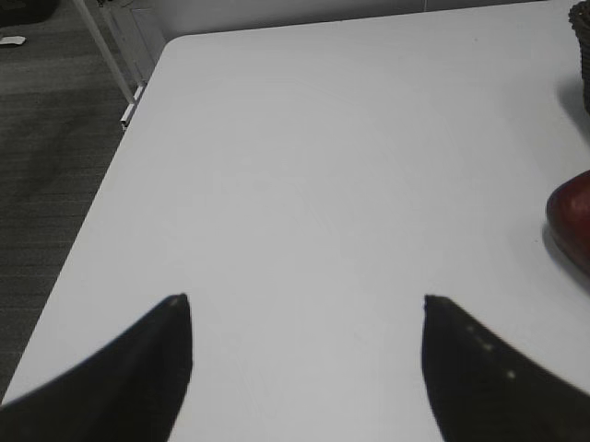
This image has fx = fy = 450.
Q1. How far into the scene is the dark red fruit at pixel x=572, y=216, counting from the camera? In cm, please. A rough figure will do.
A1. 32 cm.

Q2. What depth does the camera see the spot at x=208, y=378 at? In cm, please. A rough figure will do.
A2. 32 cm.

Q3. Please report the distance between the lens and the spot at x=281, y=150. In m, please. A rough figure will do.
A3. 0.46 m.

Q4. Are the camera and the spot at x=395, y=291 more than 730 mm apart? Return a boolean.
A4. False

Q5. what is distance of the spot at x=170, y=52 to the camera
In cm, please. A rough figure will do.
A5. 60 cm.

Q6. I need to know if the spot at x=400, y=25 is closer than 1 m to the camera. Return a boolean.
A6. True

